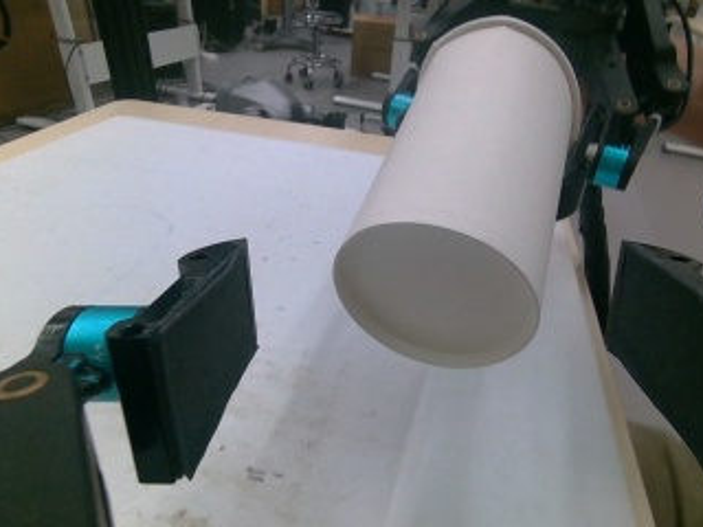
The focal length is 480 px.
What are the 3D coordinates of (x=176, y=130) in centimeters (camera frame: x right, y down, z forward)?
(-19.3, -14.8, 54.5)

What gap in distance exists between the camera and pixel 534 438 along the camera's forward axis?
226 mm

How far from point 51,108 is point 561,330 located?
8.884 feet

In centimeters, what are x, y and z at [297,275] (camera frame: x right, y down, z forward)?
(-3.6, 0.8, 32.9)

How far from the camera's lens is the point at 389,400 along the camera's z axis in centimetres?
24.3

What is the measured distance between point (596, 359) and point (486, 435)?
0.314ft

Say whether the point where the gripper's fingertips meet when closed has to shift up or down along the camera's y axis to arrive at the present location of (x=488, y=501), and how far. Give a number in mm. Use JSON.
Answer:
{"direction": "down", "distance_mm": 95}

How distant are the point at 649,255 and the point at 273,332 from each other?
0.223 metres

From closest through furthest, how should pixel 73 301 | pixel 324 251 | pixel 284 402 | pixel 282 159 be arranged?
pixel 284 402
pixel 73 301
pixel 324 251
pixel 282 159

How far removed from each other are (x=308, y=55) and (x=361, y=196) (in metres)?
3.534

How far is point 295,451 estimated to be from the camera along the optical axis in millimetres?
219

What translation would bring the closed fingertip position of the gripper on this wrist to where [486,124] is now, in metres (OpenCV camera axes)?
(0.018, -0.045, 0.013)

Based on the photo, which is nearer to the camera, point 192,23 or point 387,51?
point 192,23

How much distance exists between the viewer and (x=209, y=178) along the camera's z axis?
0.447 metres

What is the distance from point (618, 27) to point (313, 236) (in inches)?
9.54

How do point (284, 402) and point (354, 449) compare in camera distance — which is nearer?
point (354, 449)

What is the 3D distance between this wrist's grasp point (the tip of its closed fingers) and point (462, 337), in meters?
0.021

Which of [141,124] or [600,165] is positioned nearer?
[600,165]

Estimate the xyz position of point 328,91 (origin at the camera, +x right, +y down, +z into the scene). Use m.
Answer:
(-0.140, -1.091, 3.034)

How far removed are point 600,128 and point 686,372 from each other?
13.0 cm

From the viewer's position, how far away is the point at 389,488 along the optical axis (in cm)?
20.4

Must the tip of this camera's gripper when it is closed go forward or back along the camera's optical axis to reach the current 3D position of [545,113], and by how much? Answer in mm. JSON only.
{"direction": "forward", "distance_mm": 25}

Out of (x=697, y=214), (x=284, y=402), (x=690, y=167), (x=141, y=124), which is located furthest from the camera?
(x=690, y=167)

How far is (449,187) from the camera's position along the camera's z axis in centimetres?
11.2

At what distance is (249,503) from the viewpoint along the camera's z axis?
0.650 feet

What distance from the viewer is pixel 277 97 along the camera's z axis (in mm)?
1991

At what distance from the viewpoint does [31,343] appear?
26.8 cm
